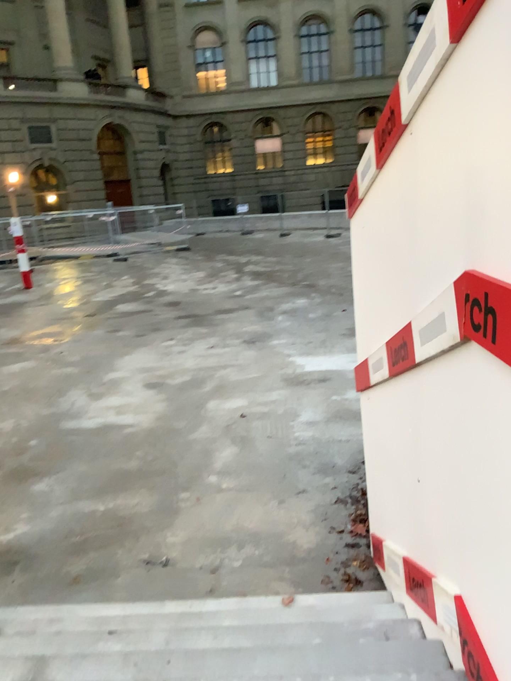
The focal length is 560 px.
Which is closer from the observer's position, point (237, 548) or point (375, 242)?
point (375, 242)

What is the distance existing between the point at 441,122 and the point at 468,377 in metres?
0.64

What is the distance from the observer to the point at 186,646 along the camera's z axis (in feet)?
6.69

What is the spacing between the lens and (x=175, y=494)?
13.6 ft

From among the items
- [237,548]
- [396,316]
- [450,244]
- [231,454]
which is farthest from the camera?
[231,454]

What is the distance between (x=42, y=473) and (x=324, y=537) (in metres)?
2.36

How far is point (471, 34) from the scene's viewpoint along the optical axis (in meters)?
1.18

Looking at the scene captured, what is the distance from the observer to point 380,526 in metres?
2.84

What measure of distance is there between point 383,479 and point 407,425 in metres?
0.83

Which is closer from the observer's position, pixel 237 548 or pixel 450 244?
pixel 450 244

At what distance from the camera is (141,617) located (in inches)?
92.3

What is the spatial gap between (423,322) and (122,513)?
2.95 meters

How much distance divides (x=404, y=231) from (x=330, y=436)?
326 centimetres

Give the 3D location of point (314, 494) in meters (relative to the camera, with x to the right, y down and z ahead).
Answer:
(0.42, 1.15, 4.01)

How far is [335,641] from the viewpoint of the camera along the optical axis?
2035 mm

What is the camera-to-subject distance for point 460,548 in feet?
4.91

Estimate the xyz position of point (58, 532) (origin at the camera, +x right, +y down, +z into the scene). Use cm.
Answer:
(-132, 134, 381)

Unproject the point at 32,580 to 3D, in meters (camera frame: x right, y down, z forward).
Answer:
(-1.32, 1.47, 3.36)

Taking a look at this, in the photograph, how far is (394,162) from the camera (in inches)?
78.6

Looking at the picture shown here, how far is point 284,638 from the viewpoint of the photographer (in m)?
2.08

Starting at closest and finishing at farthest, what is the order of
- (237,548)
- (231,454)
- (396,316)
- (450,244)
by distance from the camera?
(450,244)
(396,316)
(237,548)
(231,454)

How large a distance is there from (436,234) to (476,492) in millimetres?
674

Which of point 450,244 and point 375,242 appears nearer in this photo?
point 450,244
